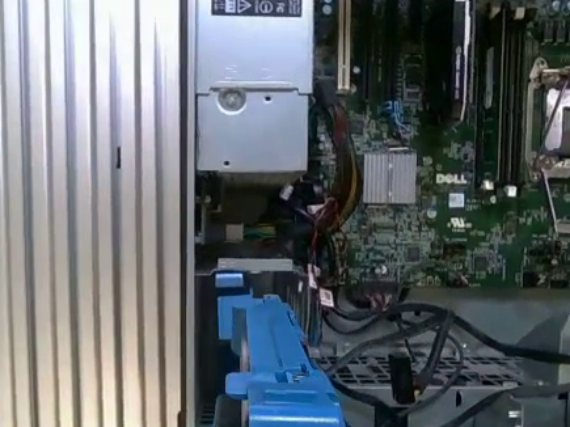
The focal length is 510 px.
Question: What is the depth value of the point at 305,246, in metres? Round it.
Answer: 0.40 m.

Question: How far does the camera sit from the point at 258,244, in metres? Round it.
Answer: 0.37 m.

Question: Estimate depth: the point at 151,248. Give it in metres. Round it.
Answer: 0.46 m.

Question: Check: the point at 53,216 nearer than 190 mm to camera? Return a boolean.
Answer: False

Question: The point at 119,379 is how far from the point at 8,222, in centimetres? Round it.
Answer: 18 cm.

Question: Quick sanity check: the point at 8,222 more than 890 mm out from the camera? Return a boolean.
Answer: False

